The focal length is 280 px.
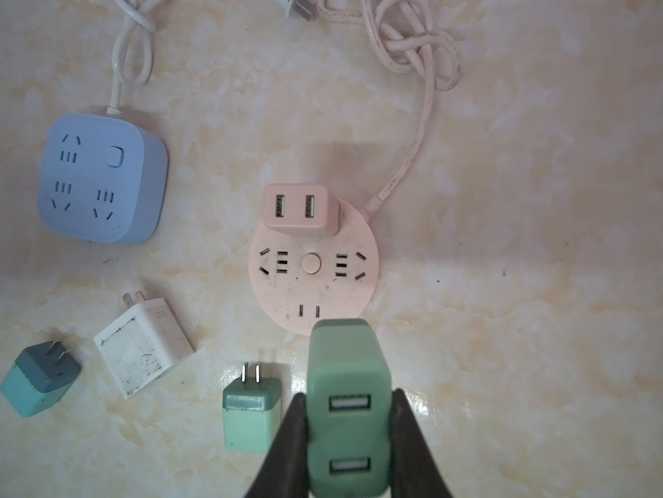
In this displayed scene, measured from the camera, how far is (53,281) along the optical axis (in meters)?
0.29

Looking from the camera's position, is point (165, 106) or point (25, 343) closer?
point (165, 106)

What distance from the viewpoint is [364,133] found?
9.19 inches

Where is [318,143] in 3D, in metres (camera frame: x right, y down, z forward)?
(-0.010, -0.084, 0.241)

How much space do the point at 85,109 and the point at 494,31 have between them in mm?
378

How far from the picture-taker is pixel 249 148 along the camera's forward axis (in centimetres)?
25.2

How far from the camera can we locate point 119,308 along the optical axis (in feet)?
0.90

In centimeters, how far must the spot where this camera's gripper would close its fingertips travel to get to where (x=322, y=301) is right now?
11.5

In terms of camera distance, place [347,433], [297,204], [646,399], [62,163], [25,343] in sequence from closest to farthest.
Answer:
[347,433] < [297,204] < [646,399] < [62,163] < [25,343]

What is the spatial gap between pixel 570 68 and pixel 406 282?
0.652 feet

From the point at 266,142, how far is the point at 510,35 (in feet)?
0.70

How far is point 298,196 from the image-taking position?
16.6 cm

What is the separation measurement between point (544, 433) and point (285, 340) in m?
0.21

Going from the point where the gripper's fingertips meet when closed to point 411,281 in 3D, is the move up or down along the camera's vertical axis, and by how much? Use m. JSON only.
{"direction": "up", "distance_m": 0.026}

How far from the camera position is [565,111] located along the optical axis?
0.20 m

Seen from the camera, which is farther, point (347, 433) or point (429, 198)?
point (429, 198)

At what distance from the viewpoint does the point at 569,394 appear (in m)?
0.20

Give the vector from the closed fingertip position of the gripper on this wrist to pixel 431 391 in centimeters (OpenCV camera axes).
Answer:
(7.5, 5.5, 12.4)

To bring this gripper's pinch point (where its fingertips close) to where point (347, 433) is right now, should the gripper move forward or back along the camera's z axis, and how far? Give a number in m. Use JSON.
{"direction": "back", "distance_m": 0.022}

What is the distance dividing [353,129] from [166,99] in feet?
0.59

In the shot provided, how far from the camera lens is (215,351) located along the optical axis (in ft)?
0.83

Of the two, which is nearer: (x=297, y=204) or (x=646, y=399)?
(x=297, y=204)

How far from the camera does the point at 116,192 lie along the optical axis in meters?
0.24

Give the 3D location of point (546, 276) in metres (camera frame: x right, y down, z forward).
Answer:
(0.165, 0.020, 0.205)

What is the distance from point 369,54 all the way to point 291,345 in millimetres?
240

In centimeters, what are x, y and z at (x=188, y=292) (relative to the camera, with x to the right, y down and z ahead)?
(-12.9, 3.7, 26.0)

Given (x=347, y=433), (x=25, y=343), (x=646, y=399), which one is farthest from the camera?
(x=25, y=343)
